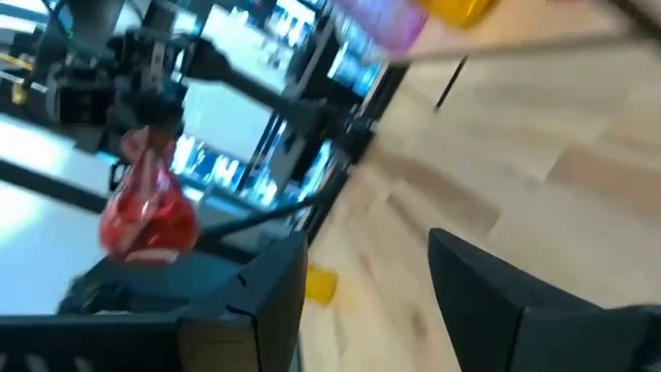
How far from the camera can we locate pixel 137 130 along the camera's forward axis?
1.010 ft

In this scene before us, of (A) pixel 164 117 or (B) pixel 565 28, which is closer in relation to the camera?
(B) pixel 565 28

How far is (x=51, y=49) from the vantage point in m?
0.342

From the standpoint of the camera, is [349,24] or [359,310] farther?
[359,310]

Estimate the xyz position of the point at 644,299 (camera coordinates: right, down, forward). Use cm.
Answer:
(18.9, 6.9, 20.4)

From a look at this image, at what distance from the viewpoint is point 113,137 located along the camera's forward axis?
341mm

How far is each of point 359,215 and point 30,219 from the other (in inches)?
144.90

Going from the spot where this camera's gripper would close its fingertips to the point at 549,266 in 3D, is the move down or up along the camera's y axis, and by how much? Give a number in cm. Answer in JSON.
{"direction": "down", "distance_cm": 4.4}

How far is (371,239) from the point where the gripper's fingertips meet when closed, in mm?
451

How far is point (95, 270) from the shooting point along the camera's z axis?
9.375 ft

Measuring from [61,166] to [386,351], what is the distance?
3.942 m

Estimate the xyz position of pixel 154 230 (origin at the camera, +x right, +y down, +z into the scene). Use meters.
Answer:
(-0.133, 0.031, 0.241)

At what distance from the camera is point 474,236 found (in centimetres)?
35.2

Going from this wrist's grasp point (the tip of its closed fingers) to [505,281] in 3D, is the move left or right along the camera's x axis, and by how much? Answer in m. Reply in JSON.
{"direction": "right", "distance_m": 0.025}

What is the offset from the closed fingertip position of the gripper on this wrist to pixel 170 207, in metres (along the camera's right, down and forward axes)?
(-0.136, -0.004, 0.141)

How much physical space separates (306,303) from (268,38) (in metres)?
2.972

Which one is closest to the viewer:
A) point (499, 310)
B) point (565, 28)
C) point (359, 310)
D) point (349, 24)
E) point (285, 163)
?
point (499, 310)

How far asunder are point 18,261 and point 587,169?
3.713 meters

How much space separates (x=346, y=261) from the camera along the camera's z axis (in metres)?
0.598

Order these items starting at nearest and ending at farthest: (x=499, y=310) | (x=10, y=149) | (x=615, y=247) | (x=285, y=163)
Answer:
(x=499, y=310), (x=615, y=247), (x=285, y=163), (x=10, y=149)

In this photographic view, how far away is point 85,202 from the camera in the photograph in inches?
26.67

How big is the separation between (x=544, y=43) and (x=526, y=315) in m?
0.155

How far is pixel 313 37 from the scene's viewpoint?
3.874 ft

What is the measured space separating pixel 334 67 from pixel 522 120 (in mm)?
852

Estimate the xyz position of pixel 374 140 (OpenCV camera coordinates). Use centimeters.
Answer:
(7.8, -10.2, 72.4)

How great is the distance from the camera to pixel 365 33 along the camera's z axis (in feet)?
1.106

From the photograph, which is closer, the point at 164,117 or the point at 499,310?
the point at 499,310
